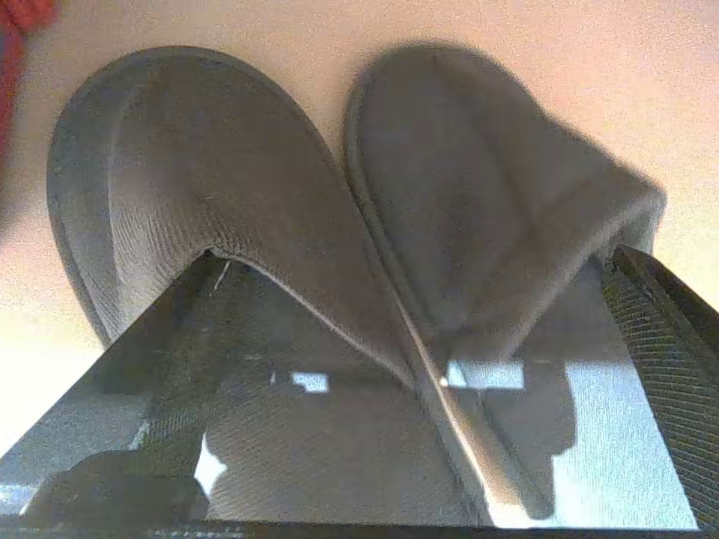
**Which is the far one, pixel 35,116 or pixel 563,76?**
Pixel 563,76.

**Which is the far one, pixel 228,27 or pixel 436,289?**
Pixel 228,27.

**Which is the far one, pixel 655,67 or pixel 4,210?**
Pixel 655,67.

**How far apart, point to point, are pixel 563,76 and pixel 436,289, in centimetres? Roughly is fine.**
18 centimeters.

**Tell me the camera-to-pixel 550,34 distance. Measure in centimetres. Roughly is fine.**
29 centimeters.

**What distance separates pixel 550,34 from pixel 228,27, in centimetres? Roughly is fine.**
19 centimeters.

